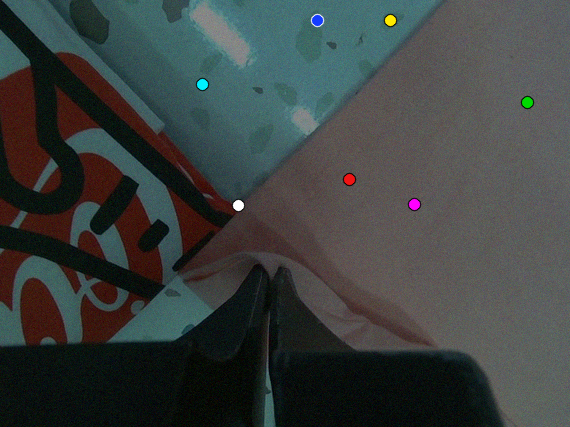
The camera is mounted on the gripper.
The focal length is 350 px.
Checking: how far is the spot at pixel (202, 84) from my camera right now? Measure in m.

0.167 meters

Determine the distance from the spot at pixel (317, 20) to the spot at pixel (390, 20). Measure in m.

0.036 meters

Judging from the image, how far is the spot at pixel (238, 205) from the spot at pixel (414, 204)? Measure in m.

0.100 meters

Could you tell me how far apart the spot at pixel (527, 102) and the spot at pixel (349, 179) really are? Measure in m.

0.107 meters

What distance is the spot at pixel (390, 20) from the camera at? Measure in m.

0.168 meters

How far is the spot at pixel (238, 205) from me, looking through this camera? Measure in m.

0.188 meters

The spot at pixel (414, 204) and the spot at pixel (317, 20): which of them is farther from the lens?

the spot at pixel (414, 204)

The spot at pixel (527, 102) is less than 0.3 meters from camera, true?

yes

